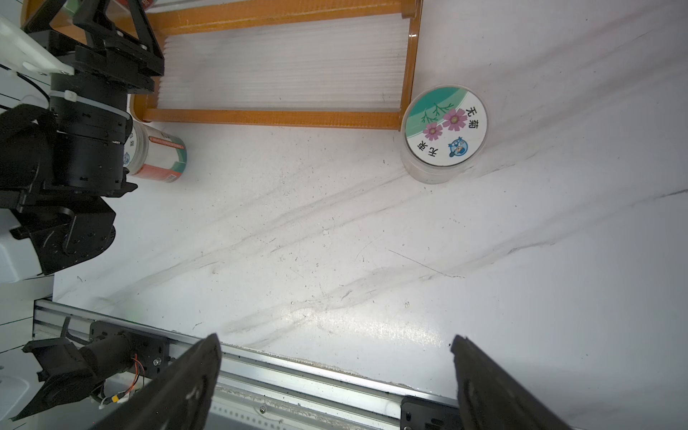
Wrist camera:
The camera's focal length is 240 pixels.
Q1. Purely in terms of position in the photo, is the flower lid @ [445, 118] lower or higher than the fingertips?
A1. higher

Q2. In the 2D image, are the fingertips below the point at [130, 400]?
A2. no

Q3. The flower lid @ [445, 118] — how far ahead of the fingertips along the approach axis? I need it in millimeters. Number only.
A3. 195

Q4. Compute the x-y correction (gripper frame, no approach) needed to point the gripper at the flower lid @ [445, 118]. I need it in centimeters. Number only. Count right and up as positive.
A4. +11.0, +6.1

